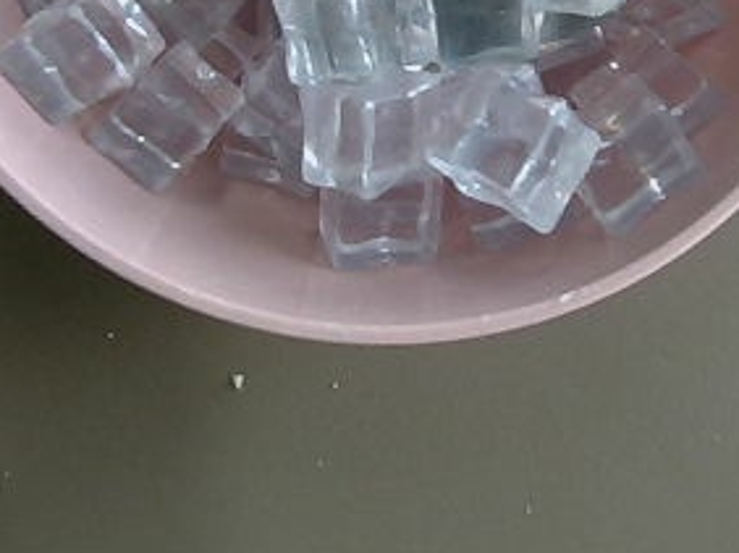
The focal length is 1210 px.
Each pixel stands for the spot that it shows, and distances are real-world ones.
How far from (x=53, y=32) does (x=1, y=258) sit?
0.089 metres

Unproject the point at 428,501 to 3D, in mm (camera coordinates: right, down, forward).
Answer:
(16, 59, 328)

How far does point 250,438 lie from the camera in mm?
327

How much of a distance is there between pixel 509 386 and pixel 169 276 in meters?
0.126

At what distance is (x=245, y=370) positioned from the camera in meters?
0.325

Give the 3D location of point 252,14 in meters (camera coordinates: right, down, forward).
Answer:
(-0.026, -0.058, 0.266)

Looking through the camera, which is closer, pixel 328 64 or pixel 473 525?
pixel 328 64

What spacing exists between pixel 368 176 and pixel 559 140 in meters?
0.040

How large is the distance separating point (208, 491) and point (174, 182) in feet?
0.319

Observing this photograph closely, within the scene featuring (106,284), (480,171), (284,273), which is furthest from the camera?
(106,284)

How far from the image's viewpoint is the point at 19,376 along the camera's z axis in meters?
0.325

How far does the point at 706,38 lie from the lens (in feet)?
0.893

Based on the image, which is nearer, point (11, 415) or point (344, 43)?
point (344, 43)

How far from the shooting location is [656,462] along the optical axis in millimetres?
327

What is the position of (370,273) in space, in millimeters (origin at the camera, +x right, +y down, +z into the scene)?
(0, -1, 260)

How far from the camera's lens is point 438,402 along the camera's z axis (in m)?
0.326

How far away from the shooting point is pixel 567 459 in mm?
327

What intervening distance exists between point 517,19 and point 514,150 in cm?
2.9

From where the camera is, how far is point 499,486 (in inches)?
12.90

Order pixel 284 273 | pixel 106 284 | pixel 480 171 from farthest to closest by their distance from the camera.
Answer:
1. pixel 106 284
2. pixel 284 273
3. pixel 480 171

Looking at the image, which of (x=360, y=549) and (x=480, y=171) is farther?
(x=360, y=549)

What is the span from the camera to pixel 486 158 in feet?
0.762

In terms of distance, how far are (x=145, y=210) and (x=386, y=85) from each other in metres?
0.057
